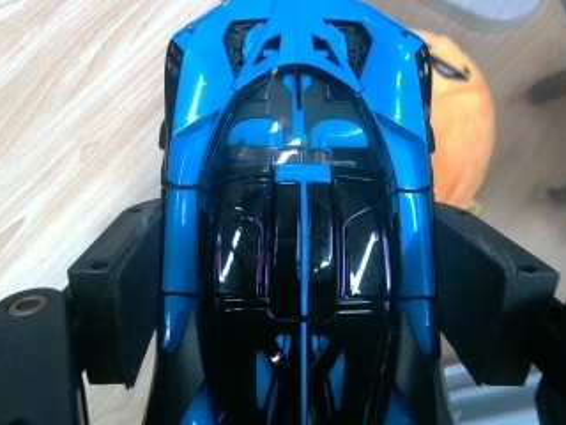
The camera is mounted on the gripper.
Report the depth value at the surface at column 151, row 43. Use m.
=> 0.331
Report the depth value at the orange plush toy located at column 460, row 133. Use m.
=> 0.220
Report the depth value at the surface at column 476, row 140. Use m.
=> 0.222
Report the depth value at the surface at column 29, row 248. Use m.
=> 0.283
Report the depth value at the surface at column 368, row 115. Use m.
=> 0.089
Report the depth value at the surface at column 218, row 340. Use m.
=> 0.078
